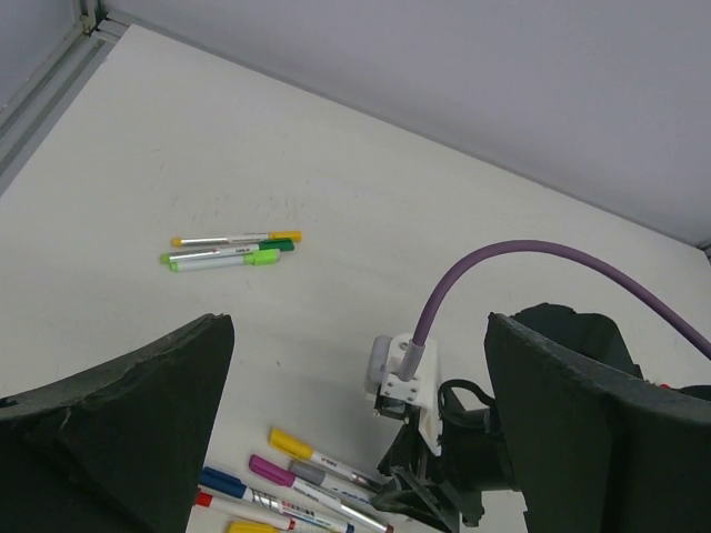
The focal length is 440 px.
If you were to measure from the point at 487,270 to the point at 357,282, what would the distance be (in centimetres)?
20.5

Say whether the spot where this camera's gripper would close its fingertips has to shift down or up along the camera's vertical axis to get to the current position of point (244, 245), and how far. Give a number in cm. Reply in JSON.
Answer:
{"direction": "up", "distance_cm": 4.5}

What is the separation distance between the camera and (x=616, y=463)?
7.2 cm

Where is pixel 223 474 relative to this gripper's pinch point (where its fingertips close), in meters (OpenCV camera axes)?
(-0.108, 0.148, 0.203)

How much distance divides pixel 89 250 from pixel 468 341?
0.421 metres

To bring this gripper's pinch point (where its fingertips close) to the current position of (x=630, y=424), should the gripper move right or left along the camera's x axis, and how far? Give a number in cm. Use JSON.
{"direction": "right", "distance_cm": 4.3}

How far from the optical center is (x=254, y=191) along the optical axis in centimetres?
52.2

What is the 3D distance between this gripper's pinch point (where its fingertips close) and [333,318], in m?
0.328

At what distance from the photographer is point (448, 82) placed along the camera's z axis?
654 mm

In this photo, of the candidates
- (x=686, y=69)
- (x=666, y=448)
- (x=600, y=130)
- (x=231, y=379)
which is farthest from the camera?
(x=600, y=130)

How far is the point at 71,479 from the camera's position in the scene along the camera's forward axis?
0.068 meters

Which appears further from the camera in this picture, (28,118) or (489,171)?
(489,171)

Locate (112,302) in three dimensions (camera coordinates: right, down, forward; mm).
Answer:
(-223, 29, 396)

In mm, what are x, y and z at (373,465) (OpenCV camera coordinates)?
(17, 184, 410)

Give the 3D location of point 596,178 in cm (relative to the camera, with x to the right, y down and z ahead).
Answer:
(43.1, -16.7, 77.6)

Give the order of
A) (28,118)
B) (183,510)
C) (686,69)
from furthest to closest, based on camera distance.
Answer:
(686,69) → (28,118) → (183,510)

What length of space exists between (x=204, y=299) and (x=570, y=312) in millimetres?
327

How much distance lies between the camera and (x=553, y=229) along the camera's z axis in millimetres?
713

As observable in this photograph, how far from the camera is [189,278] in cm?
43.6

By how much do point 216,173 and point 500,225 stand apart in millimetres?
418

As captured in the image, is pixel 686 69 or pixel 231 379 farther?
pixel 686 69

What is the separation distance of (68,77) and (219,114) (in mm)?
178

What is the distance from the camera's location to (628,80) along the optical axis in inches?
24.67

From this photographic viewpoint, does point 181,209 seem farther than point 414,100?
No

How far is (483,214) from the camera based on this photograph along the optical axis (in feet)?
2.175

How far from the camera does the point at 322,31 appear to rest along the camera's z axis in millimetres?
609

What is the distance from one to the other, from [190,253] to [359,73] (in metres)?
0.393
